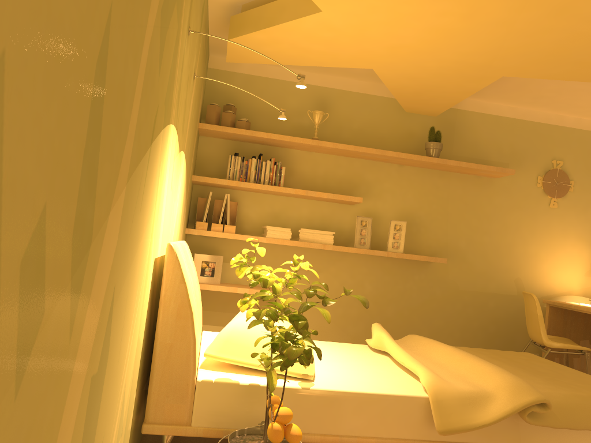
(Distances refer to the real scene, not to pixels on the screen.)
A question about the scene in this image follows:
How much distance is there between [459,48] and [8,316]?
287 centimetres

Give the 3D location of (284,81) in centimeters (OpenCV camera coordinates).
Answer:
(-9, -117, 427)

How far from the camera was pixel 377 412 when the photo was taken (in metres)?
2.06

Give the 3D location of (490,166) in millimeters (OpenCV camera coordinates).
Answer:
(1609, -449, 4216)

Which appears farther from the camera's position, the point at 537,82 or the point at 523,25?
the point at 537,82

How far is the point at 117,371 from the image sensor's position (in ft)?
4.47

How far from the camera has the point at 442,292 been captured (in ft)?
14.5

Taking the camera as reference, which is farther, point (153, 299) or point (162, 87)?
point (153, 299)

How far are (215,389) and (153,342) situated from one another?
489mm

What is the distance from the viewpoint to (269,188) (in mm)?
3919

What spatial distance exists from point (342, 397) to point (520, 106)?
3.55 m

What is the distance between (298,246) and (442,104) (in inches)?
63.1

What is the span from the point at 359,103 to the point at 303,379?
2.83m

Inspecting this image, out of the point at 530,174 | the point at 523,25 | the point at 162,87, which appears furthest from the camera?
the point at 530,174

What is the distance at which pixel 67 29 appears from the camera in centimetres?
63

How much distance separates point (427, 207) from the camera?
4.44 m

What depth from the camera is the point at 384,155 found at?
4.09 meters

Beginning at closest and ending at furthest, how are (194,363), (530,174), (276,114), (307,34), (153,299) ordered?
(194,363) → (153,299) → (307,34) → (276,114) → (530,174)

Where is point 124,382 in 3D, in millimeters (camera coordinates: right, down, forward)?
(-511, 482, 1535)

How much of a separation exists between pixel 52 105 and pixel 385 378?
203cm

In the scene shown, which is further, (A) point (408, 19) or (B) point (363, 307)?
(B) point (363, 307)

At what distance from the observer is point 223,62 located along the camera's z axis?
4192mm

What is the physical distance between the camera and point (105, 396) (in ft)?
4.05
